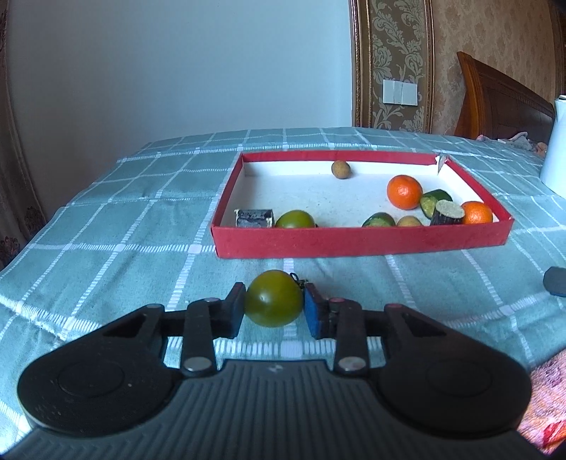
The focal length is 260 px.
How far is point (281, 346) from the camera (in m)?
0.15
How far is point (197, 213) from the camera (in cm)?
29.6
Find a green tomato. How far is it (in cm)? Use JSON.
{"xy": [274, 297], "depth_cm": 13.6}
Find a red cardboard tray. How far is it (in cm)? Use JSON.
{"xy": [282, 182], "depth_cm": 34.5}
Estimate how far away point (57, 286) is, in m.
0.19
